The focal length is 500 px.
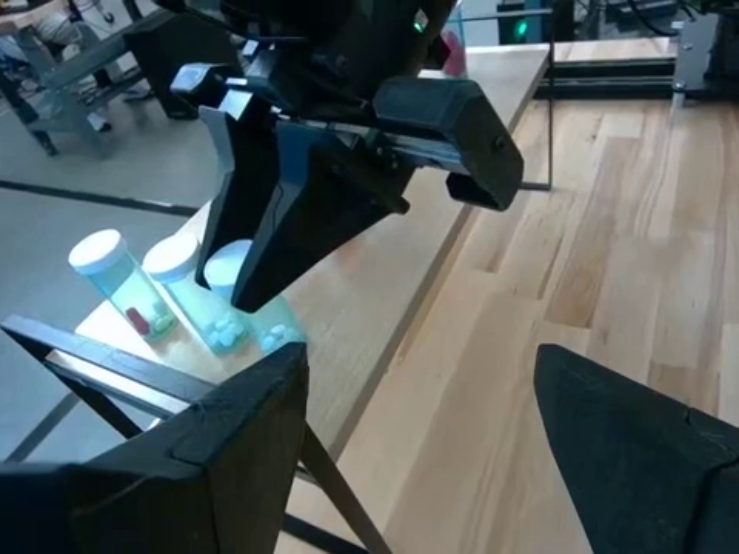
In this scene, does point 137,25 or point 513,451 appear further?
point 137,25

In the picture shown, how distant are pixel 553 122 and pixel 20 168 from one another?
3796 mm

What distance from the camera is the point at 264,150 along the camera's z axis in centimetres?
22.1

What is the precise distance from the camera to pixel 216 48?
10.944 feet

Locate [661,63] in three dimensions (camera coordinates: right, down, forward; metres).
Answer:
(0.369, -0.269, 0.614)

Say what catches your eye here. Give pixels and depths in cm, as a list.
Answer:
- shelf [367, 300]: 26.1 cm

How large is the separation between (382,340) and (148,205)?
2.61 m

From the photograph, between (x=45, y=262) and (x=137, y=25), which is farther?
(x=137, y=25)

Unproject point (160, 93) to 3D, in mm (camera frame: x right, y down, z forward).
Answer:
(-1350, -1193, 3274)

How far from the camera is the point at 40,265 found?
7.876 feet

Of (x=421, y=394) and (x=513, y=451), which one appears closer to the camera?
(x=513, y=451)

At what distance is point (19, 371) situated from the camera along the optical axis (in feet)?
6.24

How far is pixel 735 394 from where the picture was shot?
318 millimetres

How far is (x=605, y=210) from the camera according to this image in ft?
1.57

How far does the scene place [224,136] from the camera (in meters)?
0.22

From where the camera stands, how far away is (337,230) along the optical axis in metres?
0.20

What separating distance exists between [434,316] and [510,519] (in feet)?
0.59

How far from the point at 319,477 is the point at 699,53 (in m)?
0.68
